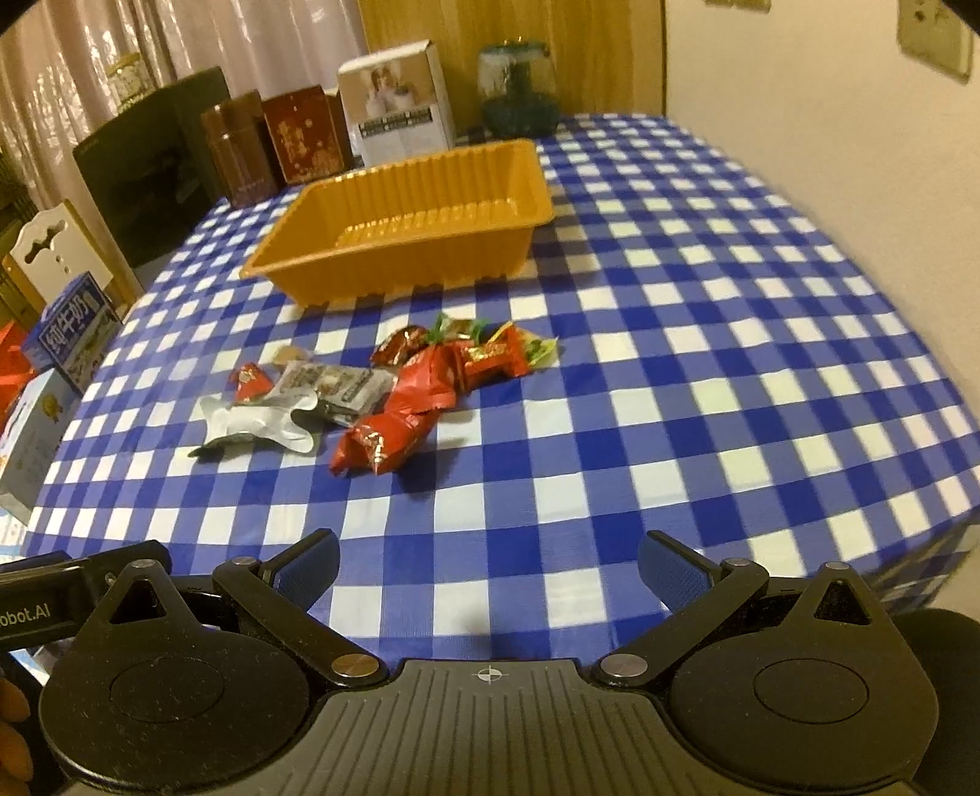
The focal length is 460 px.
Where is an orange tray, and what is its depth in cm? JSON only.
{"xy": [427, 214], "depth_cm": 48.7}
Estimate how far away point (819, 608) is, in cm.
6.3
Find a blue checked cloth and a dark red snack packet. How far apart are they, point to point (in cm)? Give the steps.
Blue checked cloth: at (736, 396), depth: about 26.8 cm
Dark red snack packet: at (406, 341), depth: about 32.2 cm
Offset across the image: about 22.4 cm
Depth offset = 32.2 - 26.8 = 5.4 cm
Distance = sqrt(offset across the image^2 + depth offset^2) = sqrt(22.4^2 + 5.4^2) = 23.0 cm
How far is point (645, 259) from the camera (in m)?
0.376
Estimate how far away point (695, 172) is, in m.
0.499
